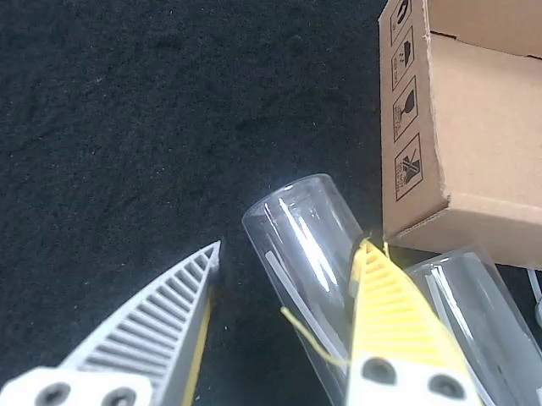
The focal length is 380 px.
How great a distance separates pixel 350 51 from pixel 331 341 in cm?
18.2

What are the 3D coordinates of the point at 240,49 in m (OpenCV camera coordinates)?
(-0.013, -0.088, 0.230)

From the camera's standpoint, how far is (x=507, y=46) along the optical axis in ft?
0.82

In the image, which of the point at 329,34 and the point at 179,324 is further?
the point at 329,34

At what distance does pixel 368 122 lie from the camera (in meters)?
0.22

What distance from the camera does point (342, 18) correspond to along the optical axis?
9.98 inches

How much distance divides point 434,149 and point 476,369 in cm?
8.2

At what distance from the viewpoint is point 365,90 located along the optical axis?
0.23 metres

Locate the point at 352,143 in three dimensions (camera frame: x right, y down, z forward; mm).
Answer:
(51, -30, 214)

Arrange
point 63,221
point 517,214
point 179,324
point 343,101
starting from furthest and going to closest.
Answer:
point 343,101 > point 63,221 > point 517,214 > point 179,324

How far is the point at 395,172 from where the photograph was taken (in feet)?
0.61

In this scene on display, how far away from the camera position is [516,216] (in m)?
0.14

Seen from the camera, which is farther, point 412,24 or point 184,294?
point 412,24

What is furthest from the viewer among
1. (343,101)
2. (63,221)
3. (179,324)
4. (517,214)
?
(343,101)

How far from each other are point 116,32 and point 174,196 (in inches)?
4.23

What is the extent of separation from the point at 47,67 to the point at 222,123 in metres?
0.10

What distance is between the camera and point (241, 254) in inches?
7.04

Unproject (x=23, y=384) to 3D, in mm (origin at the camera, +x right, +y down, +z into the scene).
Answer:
(-42, 33, 67)

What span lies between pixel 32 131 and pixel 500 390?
8.88 inches

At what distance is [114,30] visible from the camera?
0.22 m

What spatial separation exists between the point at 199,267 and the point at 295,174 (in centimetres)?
9.8

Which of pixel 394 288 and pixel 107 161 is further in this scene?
pixel 107 161

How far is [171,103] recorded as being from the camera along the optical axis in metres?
0.21
